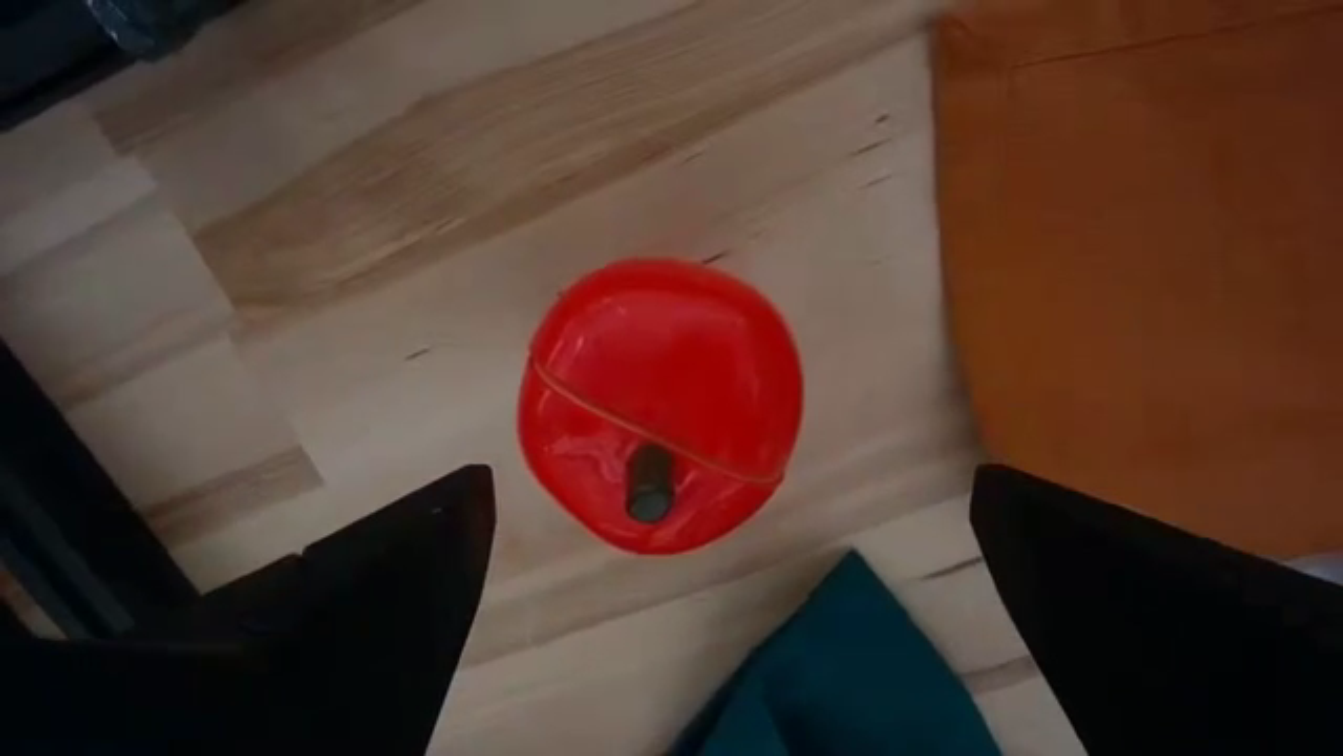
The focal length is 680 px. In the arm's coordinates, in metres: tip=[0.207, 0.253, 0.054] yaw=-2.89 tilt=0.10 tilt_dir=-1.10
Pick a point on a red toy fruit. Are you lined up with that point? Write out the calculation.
Red toy fruit: at (659, 406)
Going straight down, the gripper lands at: (734, 474)
Gap right in the image ≈ -0.013 m
Gap up in the image ≈ 0.013 m
Image right, in the arm's axes = (cos(yaw), sin(yaw)) = (cos(-2.89), sin(-2.89)) = (-0.969, -0.249)
Image up, in the arm's axes = (-sin(yaw), cos(yaw)) = (0.249, -0.969)
Move = gap right · image right + gap up · image up = -0.013 · (-0.969, -0.249) + 0.013 · (0.249, -0.969) = (0.016, -0.009) m
Target = tip + move = (0.207, 0.253) + (0.016, -0.009) = (0.223, 0.244) m
Length of the move = √(0.016² + (-0.009)²) = 0.018 m
Lined up (within 0.02 m)? 0.018 < 0.02, so yes
